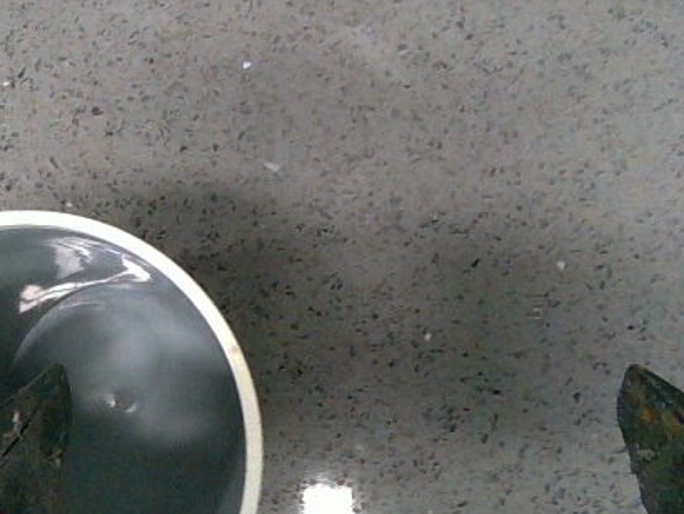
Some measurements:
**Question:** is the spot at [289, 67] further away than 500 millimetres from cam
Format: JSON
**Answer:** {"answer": false}

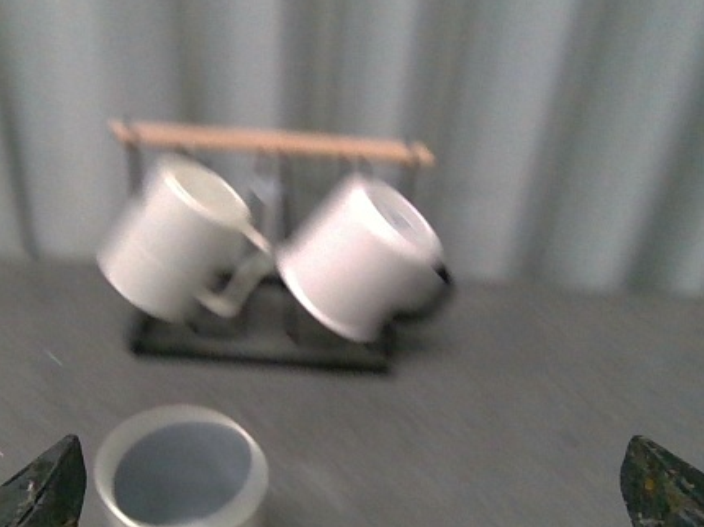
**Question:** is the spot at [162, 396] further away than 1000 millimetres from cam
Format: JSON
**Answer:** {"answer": false}

